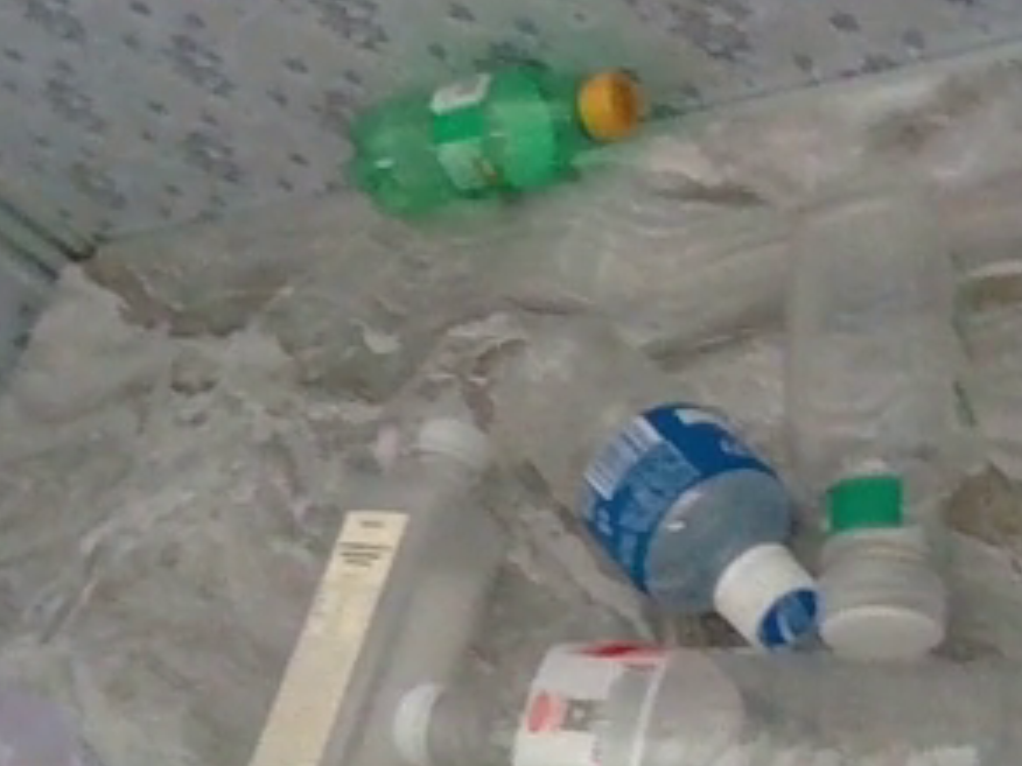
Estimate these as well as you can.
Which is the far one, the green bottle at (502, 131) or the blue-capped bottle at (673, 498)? the green bottle
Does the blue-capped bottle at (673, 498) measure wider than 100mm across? no
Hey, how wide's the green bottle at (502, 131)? 59mm
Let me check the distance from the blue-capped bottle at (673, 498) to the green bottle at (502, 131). 259mm
